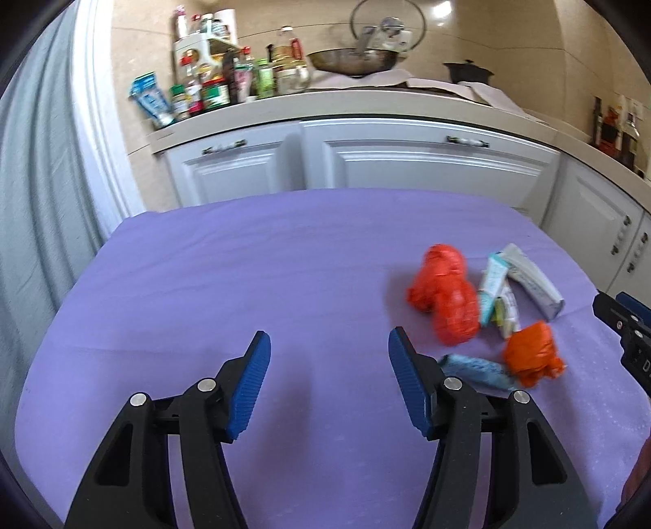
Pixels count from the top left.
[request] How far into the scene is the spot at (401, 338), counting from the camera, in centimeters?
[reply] 10.5
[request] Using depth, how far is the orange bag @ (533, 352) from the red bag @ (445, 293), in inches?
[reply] 3.1
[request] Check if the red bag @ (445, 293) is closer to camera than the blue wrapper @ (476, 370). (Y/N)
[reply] N.
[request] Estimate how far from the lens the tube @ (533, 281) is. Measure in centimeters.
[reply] 18.0
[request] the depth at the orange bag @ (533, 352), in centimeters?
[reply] 11.8
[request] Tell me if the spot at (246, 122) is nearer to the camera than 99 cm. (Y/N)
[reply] Y.
